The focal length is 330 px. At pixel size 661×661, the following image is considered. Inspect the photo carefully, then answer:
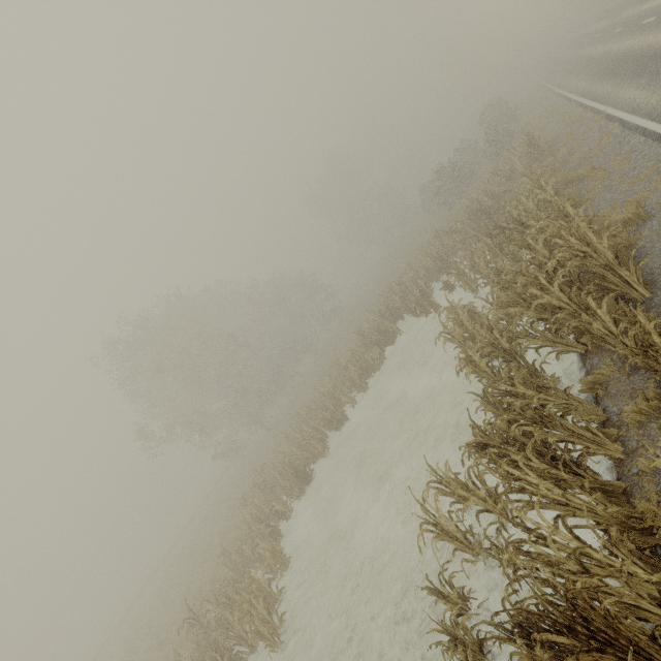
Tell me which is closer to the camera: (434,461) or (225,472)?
(434,461)

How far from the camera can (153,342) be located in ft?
90.7

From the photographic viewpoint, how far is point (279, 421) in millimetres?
33188

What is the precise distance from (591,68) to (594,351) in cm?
2376

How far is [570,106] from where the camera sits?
61.2 ft

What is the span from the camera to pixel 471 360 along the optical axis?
818cm

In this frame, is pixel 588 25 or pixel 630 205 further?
pixel 588 25

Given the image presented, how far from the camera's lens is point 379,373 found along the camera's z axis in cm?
1811

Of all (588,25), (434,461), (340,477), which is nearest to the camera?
(434,461)

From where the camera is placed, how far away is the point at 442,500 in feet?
26.7

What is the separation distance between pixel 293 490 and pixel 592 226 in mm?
14261

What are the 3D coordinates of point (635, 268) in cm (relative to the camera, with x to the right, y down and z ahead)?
(535, -109, 579)

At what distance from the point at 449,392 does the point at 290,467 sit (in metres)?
8.45

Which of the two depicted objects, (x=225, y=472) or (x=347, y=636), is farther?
(x=225, y=472)

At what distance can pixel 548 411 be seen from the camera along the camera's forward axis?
4766 mm

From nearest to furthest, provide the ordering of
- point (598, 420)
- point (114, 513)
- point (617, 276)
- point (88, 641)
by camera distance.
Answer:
point (598, 420) < point (617, 276) < point (88, 641) < point (114, 513)

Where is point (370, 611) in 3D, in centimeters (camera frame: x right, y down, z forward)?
(93, 658, 773)

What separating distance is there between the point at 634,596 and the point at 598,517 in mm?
801

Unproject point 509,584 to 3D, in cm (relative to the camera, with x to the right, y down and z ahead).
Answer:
(209, 296, 386)

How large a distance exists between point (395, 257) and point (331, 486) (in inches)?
1294

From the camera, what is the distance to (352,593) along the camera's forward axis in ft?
28.5
